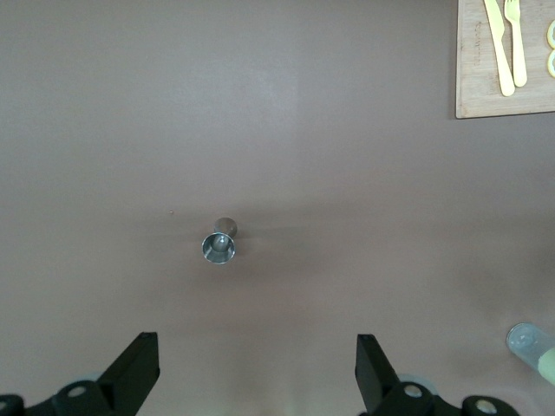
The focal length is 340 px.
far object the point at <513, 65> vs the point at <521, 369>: the point at <521, 369>
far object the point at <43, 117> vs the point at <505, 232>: the point at <505, 232>
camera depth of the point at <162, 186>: 574 mm
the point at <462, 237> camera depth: 642 mm
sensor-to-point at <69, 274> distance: 593 mm
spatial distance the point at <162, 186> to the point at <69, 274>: 233 mm
